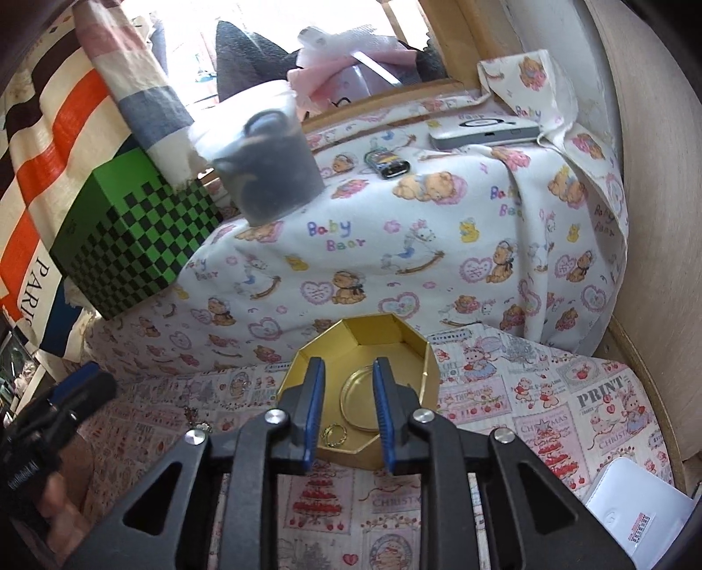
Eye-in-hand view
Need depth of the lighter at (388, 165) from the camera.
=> About 17.5 cm
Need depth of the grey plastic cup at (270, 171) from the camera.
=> About 17.9 cm
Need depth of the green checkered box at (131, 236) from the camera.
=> About 16.7 cm
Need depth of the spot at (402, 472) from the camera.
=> About 6.5 cm
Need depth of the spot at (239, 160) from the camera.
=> About 16.9 cm
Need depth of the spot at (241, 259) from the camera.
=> About 20.8 cm
